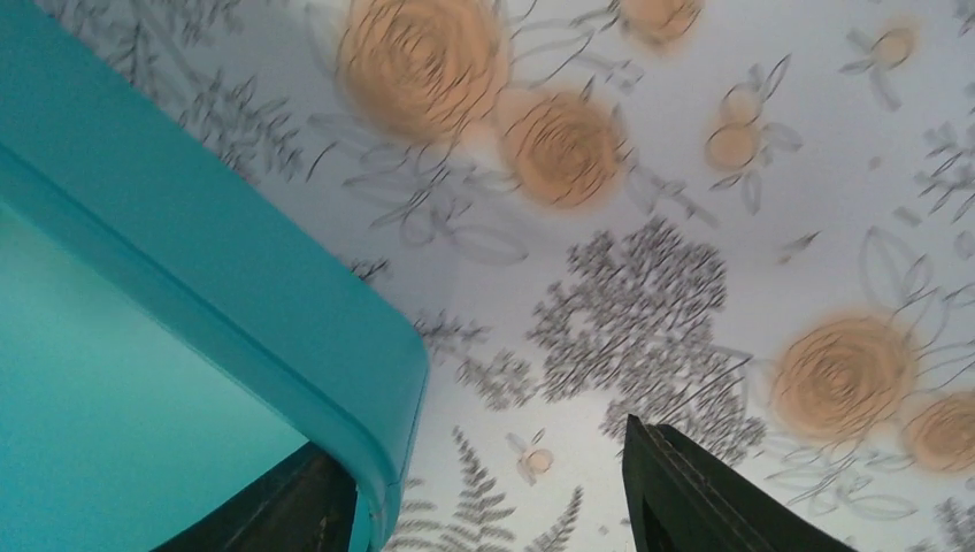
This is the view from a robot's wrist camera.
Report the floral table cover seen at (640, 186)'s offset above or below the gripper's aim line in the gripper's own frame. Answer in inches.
Up 1.5 inches
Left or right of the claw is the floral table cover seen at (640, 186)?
Right
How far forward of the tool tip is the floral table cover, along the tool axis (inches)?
2.1 inches
